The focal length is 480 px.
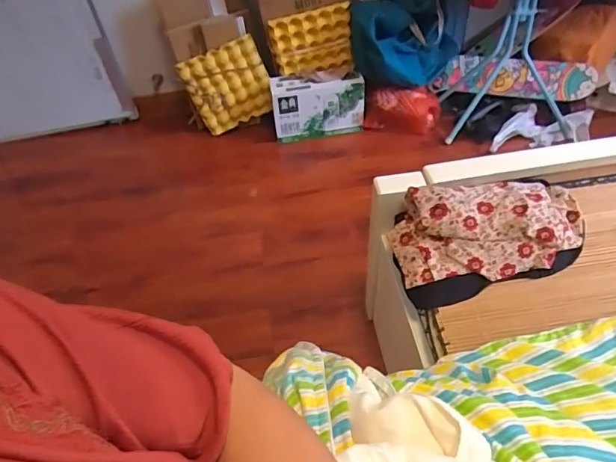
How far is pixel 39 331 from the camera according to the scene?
26.2cm

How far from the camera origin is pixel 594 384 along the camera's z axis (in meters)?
0.64

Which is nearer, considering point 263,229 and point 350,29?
point 263,229

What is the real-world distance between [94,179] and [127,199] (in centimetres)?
22.6

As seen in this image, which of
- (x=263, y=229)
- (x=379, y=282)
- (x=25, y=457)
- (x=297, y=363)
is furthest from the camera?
(x=263, y=229)

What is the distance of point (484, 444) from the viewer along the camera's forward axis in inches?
19.04

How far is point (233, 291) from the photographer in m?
1.38

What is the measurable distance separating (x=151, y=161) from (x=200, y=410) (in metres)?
1.62

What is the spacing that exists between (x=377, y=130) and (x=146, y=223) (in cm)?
89.9

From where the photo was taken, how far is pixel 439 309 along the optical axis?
0.82m

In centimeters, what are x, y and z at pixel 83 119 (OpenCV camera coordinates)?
(-91.9, -45.7, 195.1)

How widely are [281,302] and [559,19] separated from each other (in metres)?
1.45

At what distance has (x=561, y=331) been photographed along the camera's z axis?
0.74 meters

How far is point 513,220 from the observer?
2.708 ft

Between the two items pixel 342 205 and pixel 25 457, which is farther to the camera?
pixel 342 205

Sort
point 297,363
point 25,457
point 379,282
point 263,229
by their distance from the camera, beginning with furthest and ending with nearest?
1. point 263,229
2. point 379,282
3. point 297,363
4. point 25,457

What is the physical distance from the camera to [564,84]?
1663 millimetres

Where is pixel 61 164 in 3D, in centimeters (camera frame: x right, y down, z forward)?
(-96.8, -26.0, 187.4)

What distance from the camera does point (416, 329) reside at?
0.87 m

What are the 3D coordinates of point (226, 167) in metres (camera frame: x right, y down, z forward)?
(-0.302, -0.236, 1.757)

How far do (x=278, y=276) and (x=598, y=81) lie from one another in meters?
1.30

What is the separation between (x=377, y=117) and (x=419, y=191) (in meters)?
0.94

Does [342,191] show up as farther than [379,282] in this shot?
Yes
